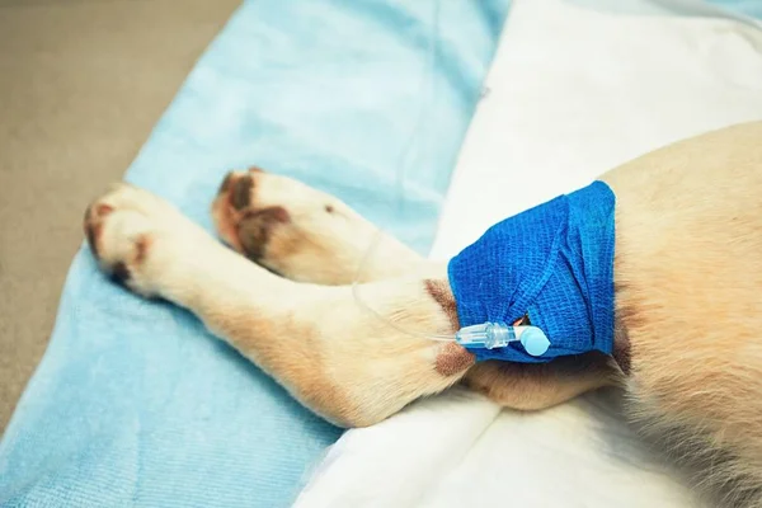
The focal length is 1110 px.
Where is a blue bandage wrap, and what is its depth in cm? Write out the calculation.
Position in the image: (544, 276)
Opposite edges: (473, 349), (614, 220)
Apparent span = √((614 − 473)² + (349 − 220)²) = 191 px
Physical span ≈ 6.8 cm
Distance = focal length × physical span ÷ apparent span = 1110 × 6.8 ÷ 191 = 39.5 cm
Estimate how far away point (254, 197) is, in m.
0.482
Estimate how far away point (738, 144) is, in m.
0.416
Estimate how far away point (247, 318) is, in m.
0.439
